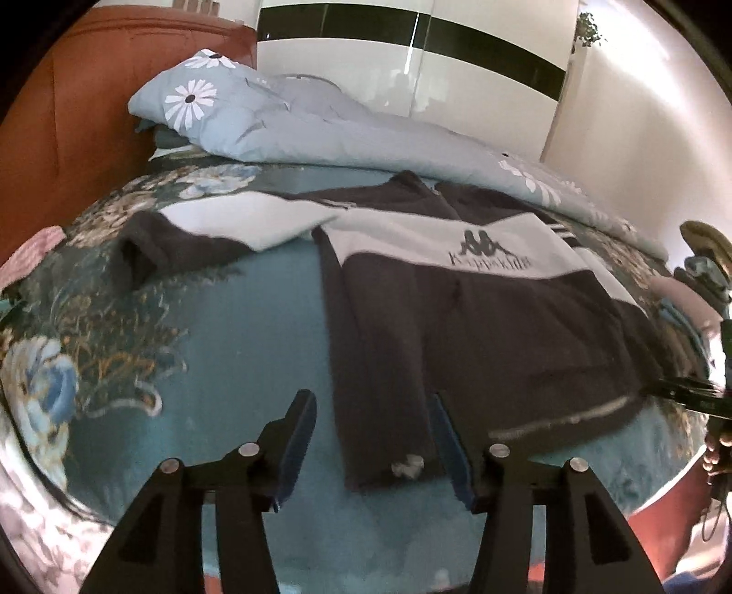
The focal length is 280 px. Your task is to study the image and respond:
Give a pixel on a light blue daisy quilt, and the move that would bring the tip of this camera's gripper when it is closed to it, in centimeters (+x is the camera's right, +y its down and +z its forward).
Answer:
[320,133], offset (-11.7, -49.7, 44.6)

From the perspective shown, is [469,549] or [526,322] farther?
[526,322]

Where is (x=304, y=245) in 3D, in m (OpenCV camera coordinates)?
(-0.077, -0.089, 0.323)

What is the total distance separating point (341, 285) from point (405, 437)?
0.488 feet

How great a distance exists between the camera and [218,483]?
0.199 ft

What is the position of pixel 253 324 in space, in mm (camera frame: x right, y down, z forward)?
(-100, 4, 230)

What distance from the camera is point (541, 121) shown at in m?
1.30

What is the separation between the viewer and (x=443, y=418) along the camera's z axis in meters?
0.09

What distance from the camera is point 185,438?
0.15 meters

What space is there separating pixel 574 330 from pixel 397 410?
0.23 meters

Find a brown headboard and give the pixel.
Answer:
(69,114)

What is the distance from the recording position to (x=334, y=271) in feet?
0.88

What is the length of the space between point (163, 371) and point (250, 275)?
13.7 cm

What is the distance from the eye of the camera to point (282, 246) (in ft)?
1.04

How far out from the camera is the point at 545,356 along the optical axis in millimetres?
228

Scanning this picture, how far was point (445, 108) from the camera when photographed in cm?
132.4

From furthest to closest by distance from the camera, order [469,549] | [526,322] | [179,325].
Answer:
[526,322] > [179,325] > [469,549]

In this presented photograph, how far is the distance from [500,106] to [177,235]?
6.435 ft

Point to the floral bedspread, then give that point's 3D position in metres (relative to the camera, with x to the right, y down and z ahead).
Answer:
[206, 329], at (-0.141, 0.008, 0.216)

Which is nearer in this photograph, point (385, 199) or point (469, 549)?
point (469, 549)

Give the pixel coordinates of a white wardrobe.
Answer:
(412, 69)
